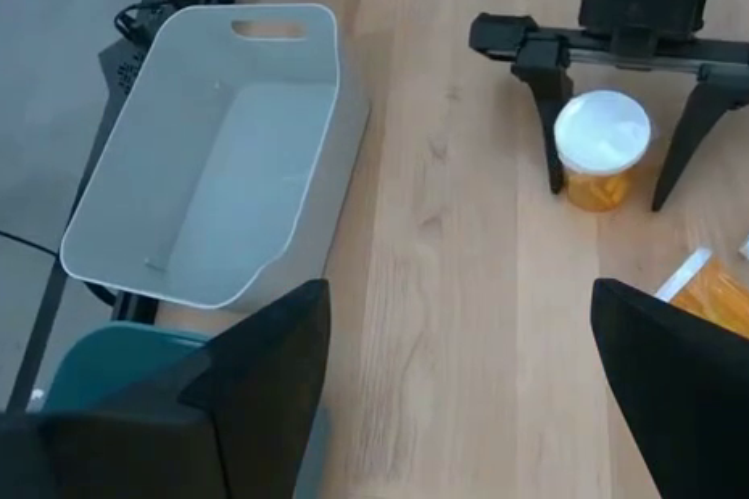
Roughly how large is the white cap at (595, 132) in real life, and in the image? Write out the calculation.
Actual size ≈ 4.5 cm
Opposite edges: (554, 132), (649, 132)
Apparent size = 649 - 554 = 95 px
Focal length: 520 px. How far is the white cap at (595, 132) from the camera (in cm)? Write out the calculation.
Depth = focal length * actual size / apparent size = 520 * 4.5 / 95 = 24.6 cm
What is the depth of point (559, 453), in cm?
26.8
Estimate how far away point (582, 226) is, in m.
0.307
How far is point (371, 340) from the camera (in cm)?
31.7
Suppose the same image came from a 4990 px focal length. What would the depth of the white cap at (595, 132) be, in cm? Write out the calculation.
Depth = focal length * actual size / apparent size = 4990 * 4.5 / 95 = 236.4 cm
